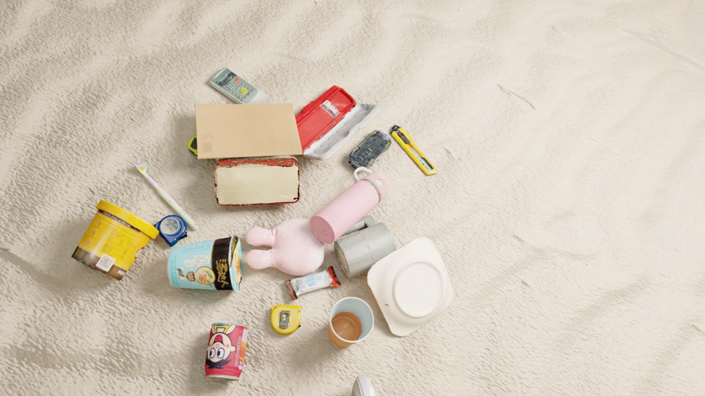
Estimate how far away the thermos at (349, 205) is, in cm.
103.1
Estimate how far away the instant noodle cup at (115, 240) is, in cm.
93.0
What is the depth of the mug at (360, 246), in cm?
102.0
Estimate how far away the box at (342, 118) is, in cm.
112.8
